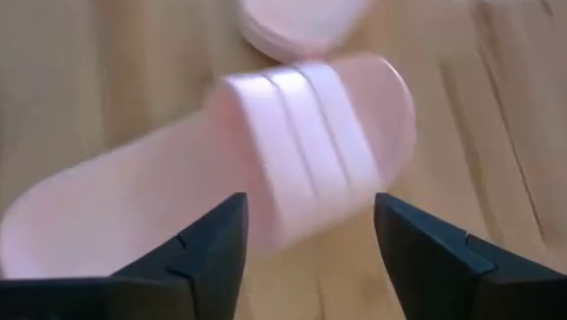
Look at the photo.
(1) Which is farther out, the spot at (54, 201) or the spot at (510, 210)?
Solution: The spot at (510, 210)
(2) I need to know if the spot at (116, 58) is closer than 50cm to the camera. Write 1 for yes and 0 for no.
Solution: 1
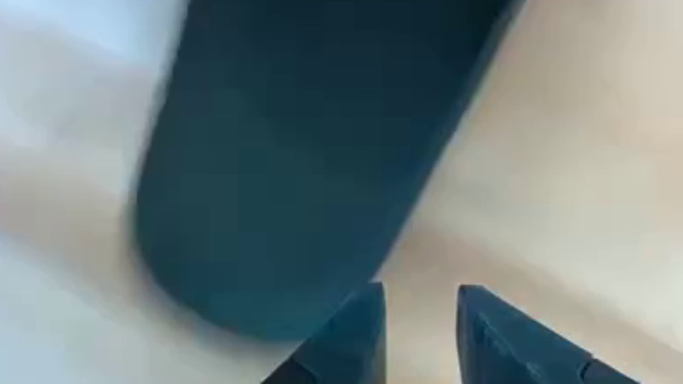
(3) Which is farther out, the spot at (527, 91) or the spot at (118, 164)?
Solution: The spot at (118, 164)
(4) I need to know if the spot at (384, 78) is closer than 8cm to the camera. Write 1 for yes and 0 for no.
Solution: 0
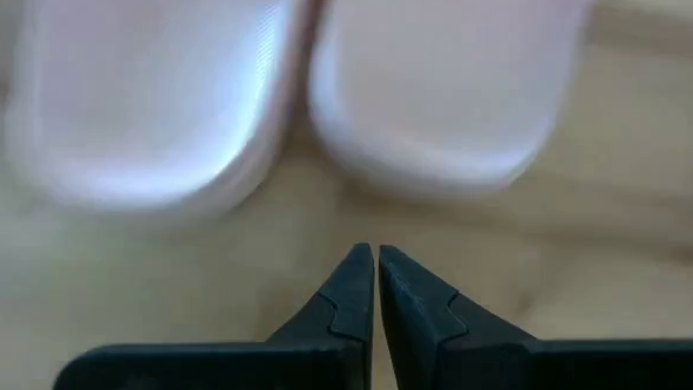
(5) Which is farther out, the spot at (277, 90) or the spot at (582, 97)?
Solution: The spot at (582, 97)
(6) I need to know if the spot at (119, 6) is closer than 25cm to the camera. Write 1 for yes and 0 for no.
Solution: 1
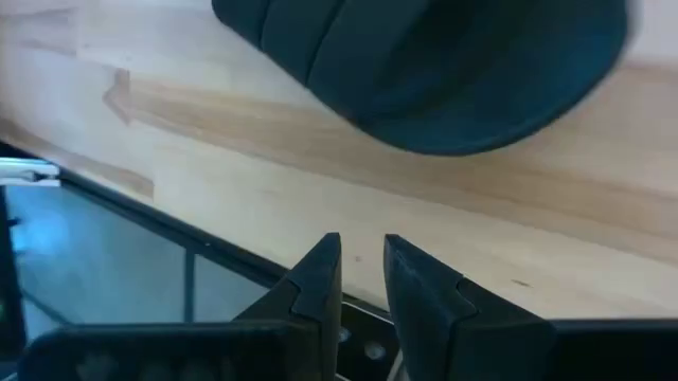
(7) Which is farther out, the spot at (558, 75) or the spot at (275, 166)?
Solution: The spot at (275, 166)
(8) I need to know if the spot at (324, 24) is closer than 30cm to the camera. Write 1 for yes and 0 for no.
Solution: 1
